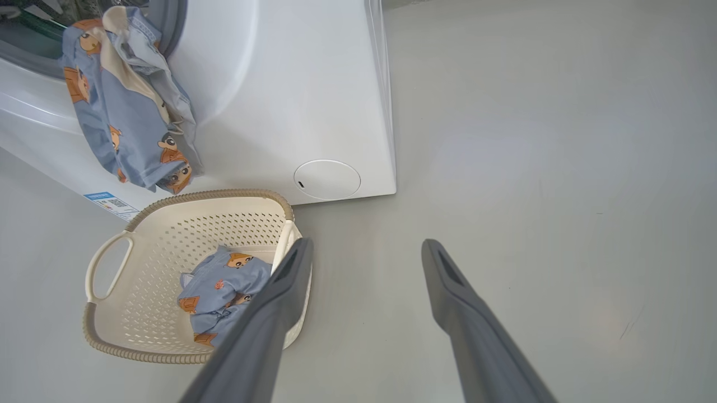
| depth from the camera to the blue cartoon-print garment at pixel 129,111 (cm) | 26.7 |
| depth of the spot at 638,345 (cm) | 30.3 |
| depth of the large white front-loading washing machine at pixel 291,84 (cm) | 29.9 |
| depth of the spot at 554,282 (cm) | 36.1 |
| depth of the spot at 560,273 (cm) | 36.5 |
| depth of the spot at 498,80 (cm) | 58.4 |
